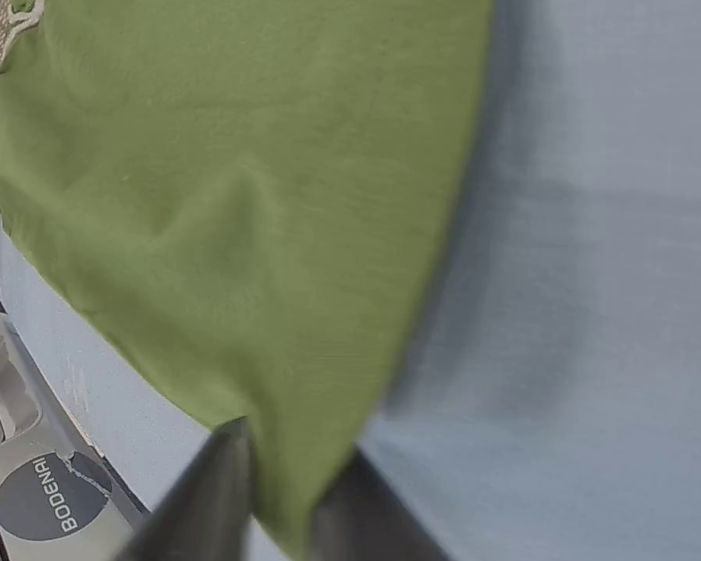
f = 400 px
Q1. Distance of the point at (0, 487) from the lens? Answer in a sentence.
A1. The depth of the point at (0, 487) is 7.6 in.

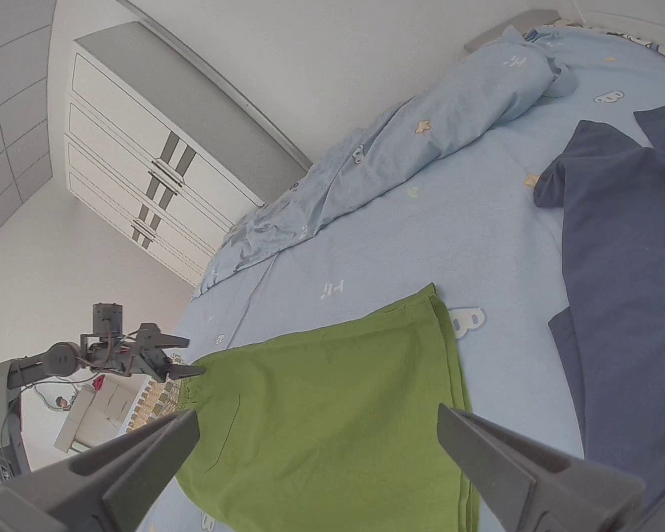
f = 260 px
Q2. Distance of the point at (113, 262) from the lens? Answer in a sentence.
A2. The depth of the point at (113, 262) is 98.0 in.

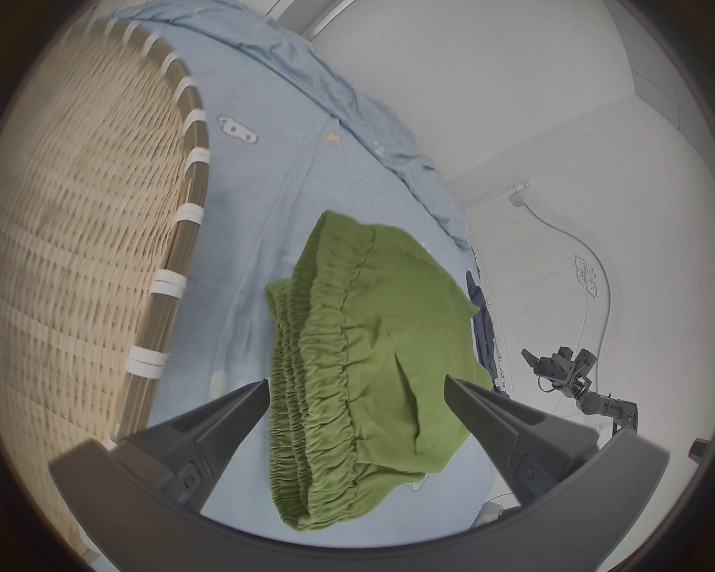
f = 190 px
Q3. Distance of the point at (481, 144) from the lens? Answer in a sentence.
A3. The depth of the point at (481, 144) is 46.2 in.

